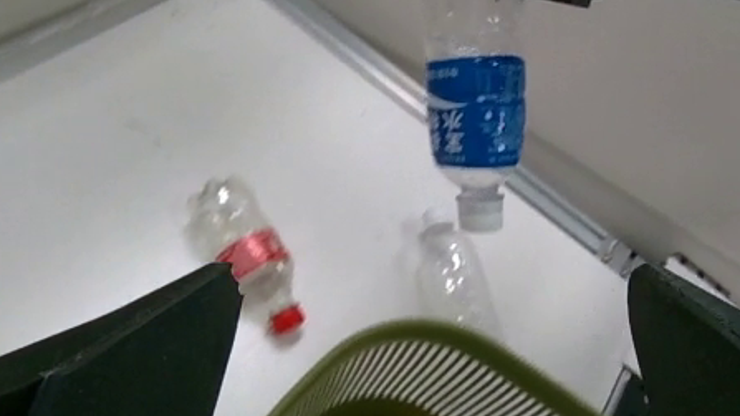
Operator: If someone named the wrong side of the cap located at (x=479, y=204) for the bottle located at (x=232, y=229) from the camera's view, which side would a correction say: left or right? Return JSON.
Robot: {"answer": "left"}
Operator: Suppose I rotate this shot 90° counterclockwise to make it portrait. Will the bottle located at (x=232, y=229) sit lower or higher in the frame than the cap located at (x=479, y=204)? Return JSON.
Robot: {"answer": "lower"}
